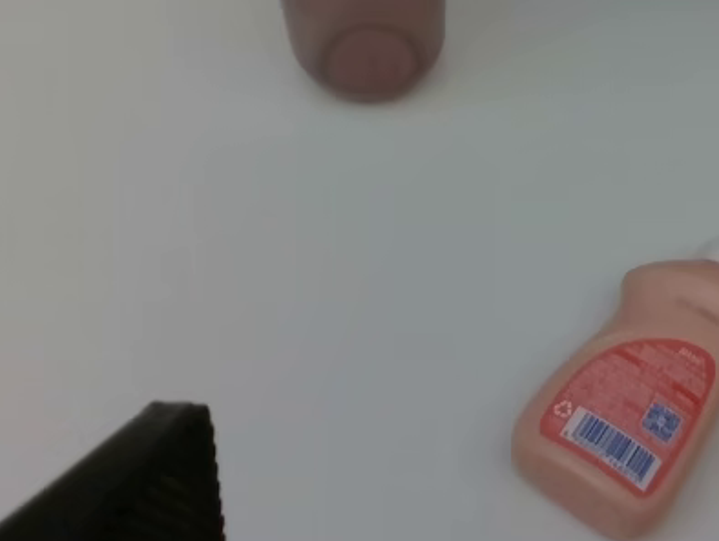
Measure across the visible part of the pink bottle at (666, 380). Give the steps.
Real span ~ 4.7 cm
Edges: (596, 334), (716, 414)
Span in pixels = sqrt((716 - 596)**2 + (414 - 334)**2) = 144 px
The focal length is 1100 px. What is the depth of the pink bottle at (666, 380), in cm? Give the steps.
Distance from the camera = focal length * real span / span in pixels = 1100 * 4.7 / 144 = 35.9 cm
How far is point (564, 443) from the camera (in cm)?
35.4
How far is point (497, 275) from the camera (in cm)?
42.1
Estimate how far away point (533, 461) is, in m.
0.358
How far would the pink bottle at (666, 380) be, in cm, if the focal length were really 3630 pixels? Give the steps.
Distance from the camera = focal length * real span / span in pixels = 3630 * 4.7 / 144 = 118.5 cm
